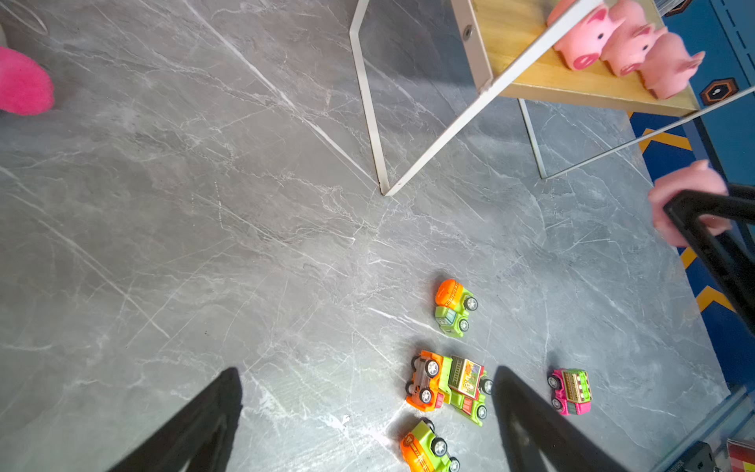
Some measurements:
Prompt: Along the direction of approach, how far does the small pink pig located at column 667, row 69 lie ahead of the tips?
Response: 18.4 centimeters.

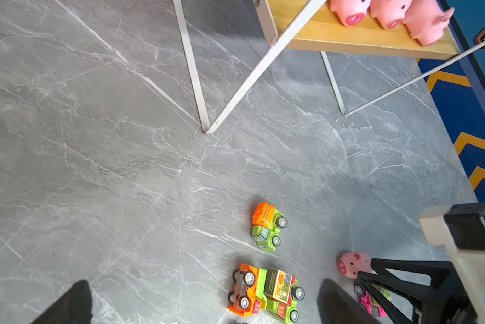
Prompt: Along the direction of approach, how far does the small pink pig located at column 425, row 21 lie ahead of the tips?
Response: 20.7 centimeters.

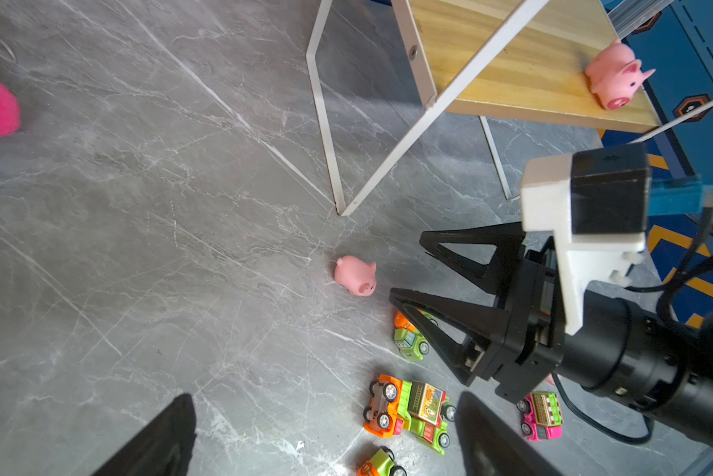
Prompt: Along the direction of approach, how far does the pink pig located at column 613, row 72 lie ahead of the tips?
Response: 20.1 centimeters.

